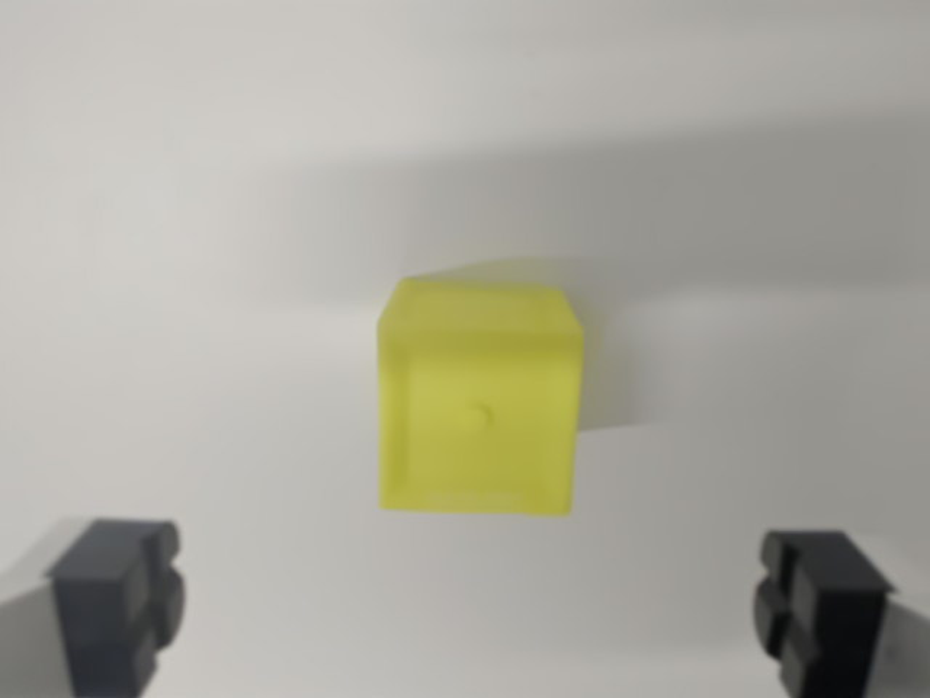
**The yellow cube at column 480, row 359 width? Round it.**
Approximately 5 centimeters.

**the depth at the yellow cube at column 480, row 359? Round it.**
Looks like 19 centimeters.

